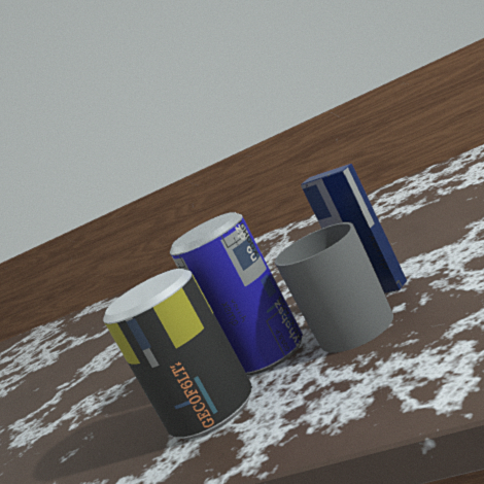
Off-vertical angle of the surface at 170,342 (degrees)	0
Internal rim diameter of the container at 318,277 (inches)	2.5
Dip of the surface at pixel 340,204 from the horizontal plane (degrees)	90
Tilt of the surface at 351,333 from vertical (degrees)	2
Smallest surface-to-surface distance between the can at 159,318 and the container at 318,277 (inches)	2.4
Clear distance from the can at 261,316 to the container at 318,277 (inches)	0.6
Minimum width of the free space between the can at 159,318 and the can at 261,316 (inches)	0.3
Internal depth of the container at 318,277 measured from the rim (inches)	3.0
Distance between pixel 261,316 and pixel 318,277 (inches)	2.7
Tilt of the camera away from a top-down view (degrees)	78
